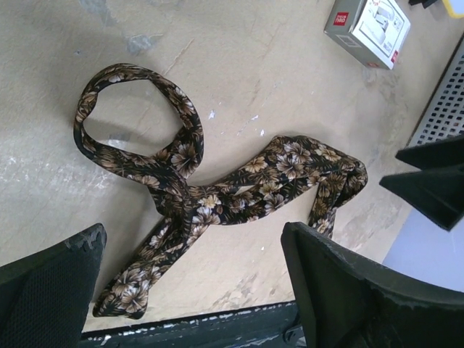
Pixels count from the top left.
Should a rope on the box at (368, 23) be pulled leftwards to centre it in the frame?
yes
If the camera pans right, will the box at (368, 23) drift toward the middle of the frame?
yes
